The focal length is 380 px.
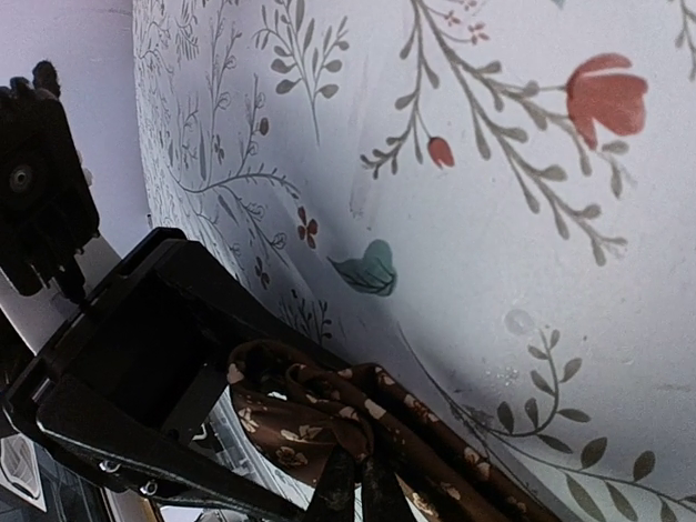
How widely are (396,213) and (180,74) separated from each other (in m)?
0.201

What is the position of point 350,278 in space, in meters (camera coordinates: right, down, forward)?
(0.001, 0.005, 0.100)

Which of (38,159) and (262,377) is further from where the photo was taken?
(262,377)

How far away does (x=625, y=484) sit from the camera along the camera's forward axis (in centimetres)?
4.5

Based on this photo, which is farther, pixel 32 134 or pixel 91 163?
pixel 91 163

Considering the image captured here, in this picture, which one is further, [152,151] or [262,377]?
[152,151]

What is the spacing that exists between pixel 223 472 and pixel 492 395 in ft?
0.214

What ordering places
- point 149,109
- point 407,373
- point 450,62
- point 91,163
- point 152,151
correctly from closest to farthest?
point 450,62, point 407,373, point 149,109, point 152,151, point 91,163

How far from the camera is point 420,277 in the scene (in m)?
0.077

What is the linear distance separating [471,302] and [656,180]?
0.130 feet

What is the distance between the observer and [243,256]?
0.176 meters

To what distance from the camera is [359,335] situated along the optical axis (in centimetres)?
10.5

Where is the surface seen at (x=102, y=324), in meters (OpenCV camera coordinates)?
(-0.079, 0.021, 0.103)

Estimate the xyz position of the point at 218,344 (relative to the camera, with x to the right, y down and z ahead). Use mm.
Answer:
(-51, 33, 139)

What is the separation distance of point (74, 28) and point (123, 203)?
0.322 m

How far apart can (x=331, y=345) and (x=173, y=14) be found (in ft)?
0.744

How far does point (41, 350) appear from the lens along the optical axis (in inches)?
3.98

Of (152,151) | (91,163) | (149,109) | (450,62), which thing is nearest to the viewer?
(450,62)

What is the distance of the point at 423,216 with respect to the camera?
0.071 m

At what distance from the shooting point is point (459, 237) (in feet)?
0.215

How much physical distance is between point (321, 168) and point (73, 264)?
0.292ft

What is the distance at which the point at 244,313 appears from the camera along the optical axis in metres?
0.113

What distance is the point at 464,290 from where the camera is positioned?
68 millimetres
